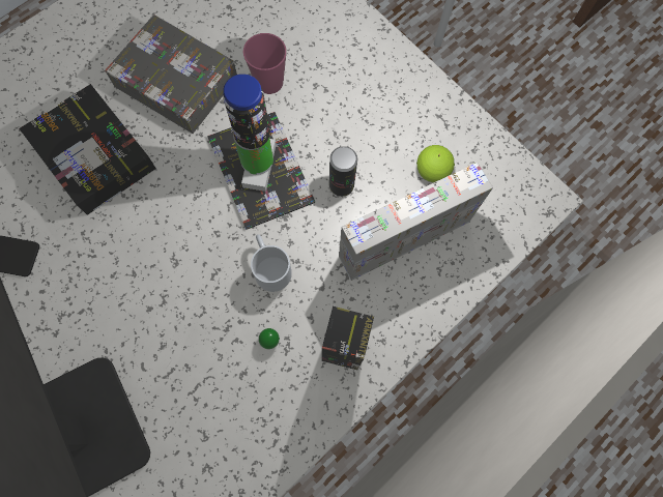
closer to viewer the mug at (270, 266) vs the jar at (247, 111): the jar
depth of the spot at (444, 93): 135 cm
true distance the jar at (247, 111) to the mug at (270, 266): 34 cm
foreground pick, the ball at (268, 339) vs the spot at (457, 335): the ball at (268, 339)
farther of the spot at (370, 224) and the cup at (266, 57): the cup at (266, 57)
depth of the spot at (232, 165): 128 cm
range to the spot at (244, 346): 118 cm
